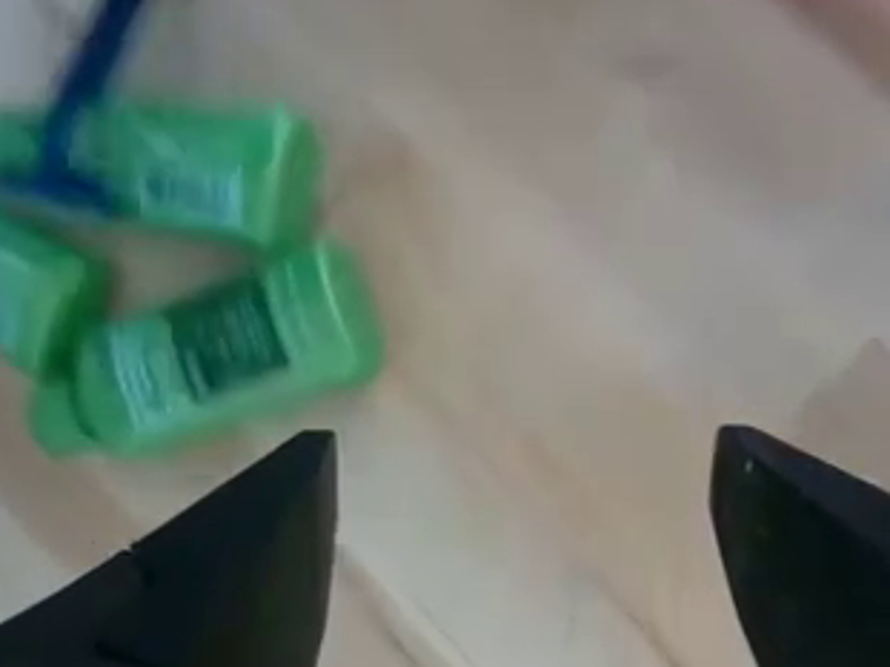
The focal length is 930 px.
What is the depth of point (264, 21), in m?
0.26
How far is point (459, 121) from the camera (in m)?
0.25
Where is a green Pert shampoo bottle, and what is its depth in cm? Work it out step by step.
Position in the image: (267, 342)
Endpoints: (178, 302), (224, 428)
Size in pixels = sqrt((224 - 178)^2 + (428 - 302)^2) = 134 px
Actual size: about 3.4 cm
Distance from the camera = focal length * actual size / size in pixels = 930 * 3.4 / 134 = 23.6 cm
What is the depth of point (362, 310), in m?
0.24
